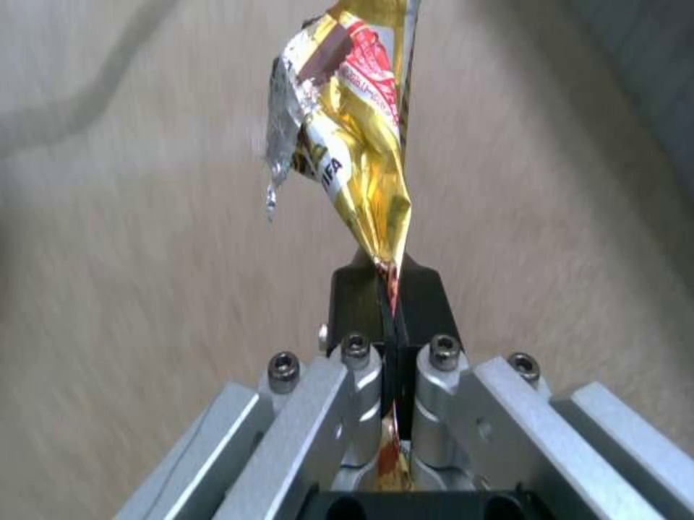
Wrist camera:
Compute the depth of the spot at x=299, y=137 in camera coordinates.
13.6 centimeters.
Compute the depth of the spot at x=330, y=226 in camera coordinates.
38.6 centimeters.
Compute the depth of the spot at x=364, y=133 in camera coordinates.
13.2 centimeters.
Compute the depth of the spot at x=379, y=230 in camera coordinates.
12.9 centimeters.
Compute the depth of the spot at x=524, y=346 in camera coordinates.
34.2 centimeters.
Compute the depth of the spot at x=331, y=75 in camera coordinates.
13.3 centimeters.
